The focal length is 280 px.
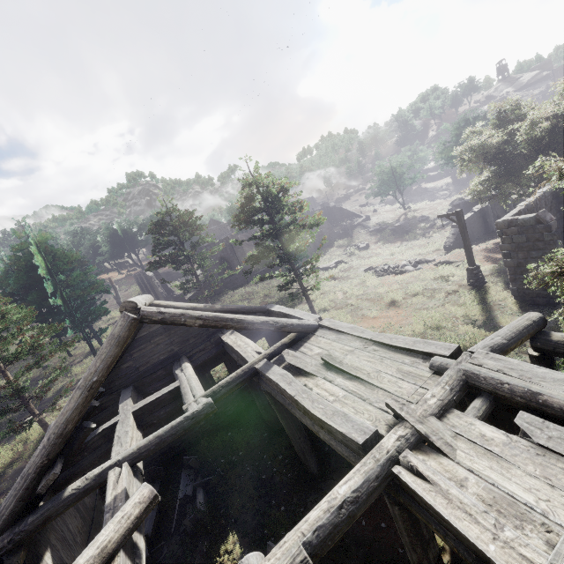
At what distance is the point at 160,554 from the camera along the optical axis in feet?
27.8

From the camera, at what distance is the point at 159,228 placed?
2328 cm

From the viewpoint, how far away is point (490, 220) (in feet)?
99.9

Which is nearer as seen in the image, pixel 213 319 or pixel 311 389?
pixel 311 389

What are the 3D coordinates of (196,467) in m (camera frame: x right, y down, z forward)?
(-3.32, 7.17, 10.91)

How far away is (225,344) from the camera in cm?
1134

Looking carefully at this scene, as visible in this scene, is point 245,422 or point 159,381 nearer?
point 159,381

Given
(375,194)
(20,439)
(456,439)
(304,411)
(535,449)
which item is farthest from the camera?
(375,194)

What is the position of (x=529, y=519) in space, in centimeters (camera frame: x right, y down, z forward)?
(259, 249, 295)

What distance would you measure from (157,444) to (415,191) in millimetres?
86312

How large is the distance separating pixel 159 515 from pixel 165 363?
5051 millimetres

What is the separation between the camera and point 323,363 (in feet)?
23.3

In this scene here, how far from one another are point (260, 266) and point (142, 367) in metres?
31.7

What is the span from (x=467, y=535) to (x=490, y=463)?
3.46 feet

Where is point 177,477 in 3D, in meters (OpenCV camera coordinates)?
(-4.00, 7.47, 10.79)

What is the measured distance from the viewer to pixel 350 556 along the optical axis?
23.7ft

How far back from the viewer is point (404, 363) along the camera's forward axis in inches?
232

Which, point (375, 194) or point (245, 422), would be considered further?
point (375, 194)

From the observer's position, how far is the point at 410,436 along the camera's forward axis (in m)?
4.23

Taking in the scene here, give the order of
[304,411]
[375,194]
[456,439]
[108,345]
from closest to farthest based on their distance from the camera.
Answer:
[456,439]
[304,411]
[108,345]
[375,194]

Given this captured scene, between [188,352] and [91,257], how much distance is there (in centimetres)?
7652

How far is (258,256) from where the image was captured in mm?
19047

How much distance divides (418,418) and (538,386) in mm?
1744
